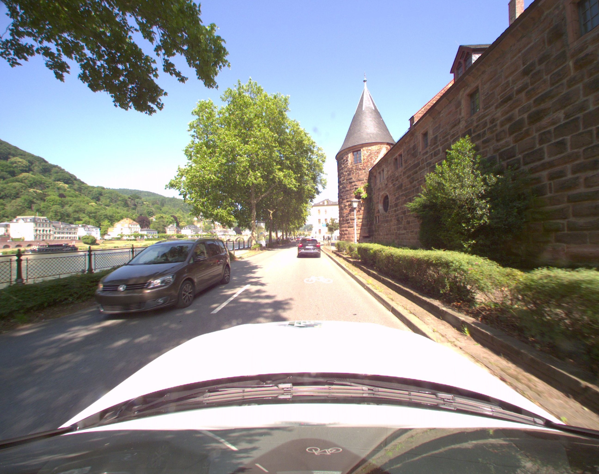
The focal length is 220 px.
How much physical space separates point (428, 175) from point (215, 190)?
67.5 ft

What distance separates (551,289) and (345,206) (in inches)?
1013

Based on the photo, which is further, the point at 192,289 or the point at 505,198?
the point at 505,198

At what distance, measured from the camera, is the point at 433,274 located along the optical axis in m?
4.70

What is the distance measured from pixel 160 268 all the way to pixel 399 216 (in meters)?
17.6

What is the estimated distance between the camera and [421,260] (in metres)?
4.76

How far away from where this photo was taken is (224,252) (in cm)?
811

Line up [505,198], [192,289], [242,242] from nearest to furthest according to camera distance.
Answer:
[192,289] < [505,198] < [242,242]

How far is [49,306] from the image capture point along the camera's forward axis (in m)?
5.16

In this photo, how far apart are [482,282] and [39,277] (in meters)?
13.7

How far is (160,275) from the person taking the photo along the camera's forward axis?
4.99m

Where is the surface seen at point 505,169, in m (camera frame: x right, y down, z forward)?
(7.93, -2.57, 8.82)

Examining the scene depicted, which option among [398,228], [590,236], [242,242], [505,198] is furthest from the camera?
[242,242]

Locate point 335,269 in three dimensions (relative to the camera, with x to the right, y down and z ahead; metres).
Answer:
(1.54, 1.62, 10.90)

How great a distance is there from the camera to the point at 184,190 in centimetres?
2543

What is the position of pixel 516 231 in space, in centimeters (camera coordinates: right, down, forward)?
(785, -16, 827)

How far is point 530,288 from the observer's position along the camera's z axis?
2352mm

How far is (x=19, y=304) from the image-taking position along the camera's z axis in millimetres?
4632

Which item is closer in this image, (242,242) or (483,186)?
(483,186)

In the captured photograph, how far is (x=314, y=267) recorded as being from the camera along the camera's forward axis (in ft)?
39.1

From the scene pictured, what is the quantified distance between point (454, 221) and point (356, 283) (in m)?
5.14

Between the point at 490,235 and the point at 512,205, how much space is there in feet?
6.85
